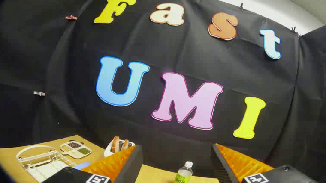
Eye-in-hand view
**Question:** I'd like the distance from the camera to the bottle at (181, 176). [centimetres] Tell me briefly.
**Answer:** The bottle at (181, 176) has a depth from the camera of 43.4 centimetres.

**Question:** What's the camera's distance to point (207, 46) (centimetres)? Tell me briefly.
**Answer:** Measured from the camera, point (207, 46) is 73.2 centimetres away.

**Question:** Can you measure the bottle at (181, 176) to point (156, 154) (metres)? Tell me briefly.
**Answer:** The Euclidean distance from the bottle at (181, 176) to point (156, 154) measures 0.325 metres.

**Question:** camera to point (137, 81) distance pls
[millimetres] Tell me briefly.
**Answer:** The distance between the lens and point (137, 81) is 769 millimetres.

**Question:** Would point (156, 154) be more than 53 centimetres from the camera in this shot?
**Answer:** Yes.

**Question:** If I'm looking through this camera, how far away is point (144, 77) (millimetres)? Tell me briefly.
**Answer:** The range from the camera to point (144, 77) is 768 millimetres.

